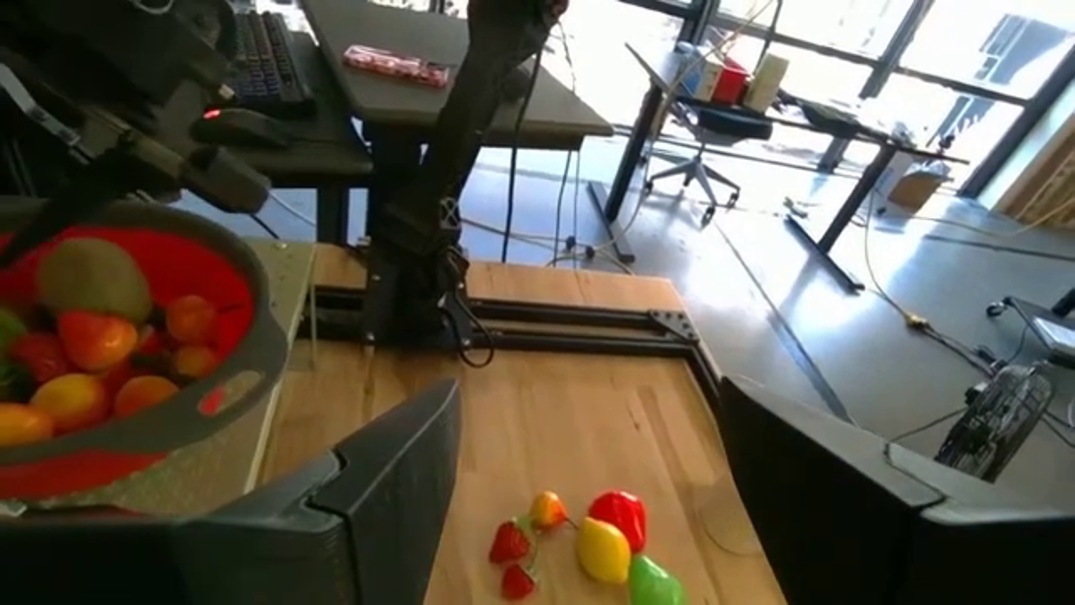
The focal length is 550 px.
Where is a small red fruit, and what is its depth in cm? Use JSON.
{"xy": [509, 548], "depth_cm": 46.0}
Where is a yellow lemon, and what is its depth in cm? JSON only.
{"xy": [602, 547], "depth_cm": 46.9}
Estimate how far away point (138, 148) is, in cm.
25.0
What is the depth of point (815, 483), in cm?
7.5
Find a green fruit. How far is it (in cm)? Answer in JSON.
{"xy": [91, 278], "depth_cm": 30.8}
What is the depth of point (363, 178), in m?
0.833
